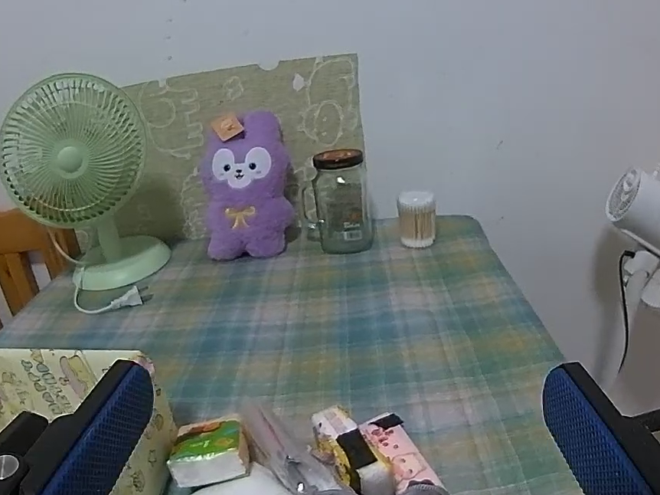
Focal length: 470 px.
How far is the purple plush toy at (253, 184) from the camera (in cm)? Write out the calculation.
Actual size ≈ 11.9 cm
Edge pixels: (205, 188), (284, 182)
Apparent size = √((284 − 205)² + (188 − 182)²) = 79 px
Depth = focal length × actual size ÷ apparent size = 470 × 11.9 ÷ 79 = 70.8 cm
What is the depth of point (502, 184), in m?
0.769
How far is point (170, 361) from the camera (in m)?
0.465
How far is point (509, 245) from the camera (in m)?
0.810
